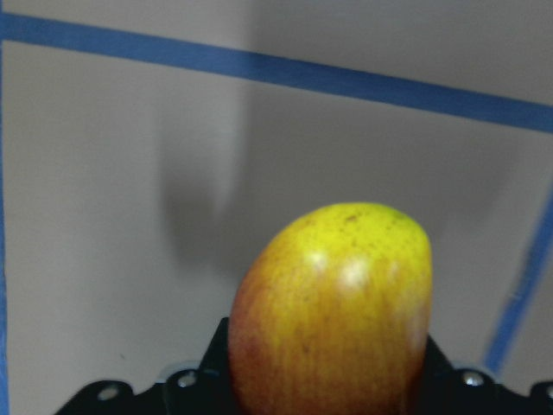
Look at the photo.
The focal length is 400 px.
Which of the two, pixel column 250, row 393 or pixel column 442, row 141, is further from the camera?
pixel column 442, row 141
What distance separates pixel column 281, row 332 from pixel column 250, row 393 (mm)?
~21 millimetres
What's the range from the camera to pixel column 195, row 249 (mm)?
~186 millimetres
